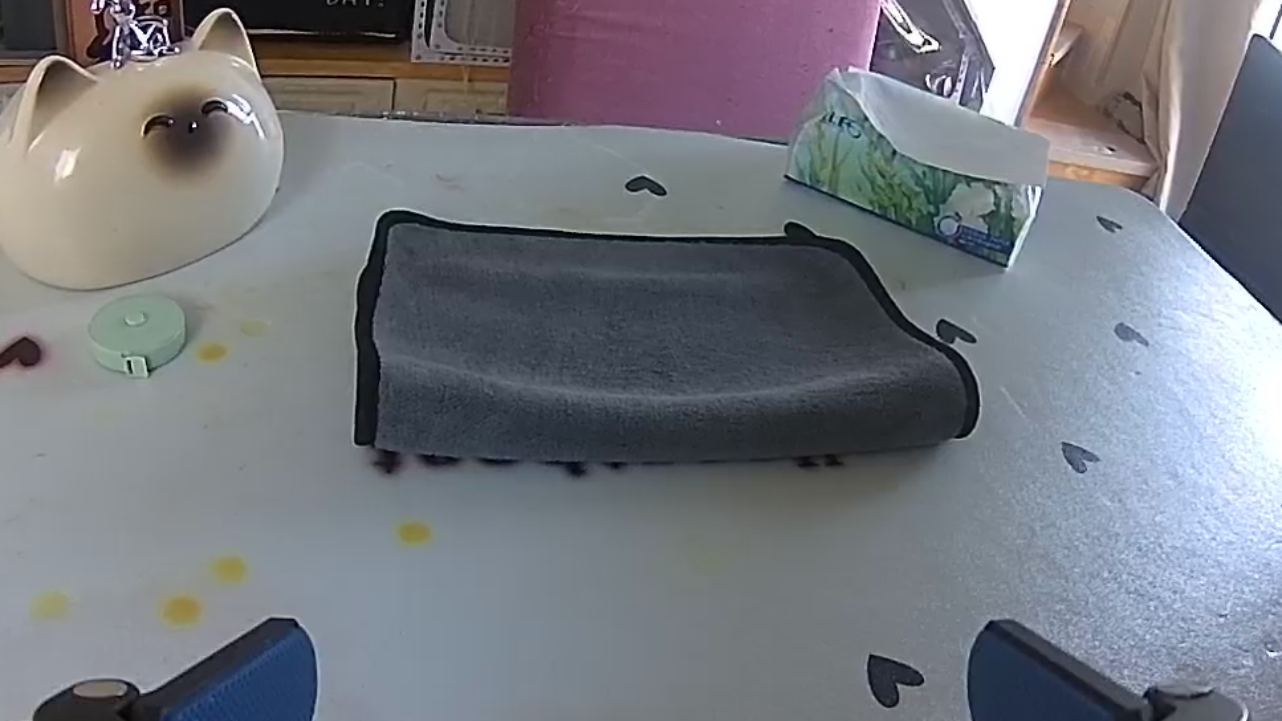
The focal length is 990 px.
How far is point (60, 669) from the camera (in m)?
0.290
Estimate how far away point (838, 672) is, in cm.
36.0
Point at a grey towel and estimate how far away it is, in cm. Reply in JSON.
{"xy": [500, 343], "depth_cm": 46.2}
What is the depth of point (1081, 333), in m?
0.606
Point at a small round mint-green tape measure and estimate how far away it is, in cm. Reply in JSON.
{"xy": [139, 332], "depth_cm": 41.9}
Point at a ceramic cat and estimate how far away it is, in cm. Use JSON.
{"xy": [117, 175], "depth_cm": 42.5}
